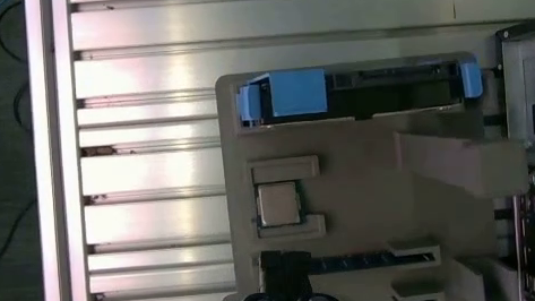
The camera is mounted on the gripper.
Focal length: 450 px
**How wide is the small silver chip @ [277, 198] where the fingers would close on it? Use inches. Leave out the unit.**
1.2

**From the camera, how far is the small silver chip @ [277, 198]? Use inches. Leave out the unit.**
14.0

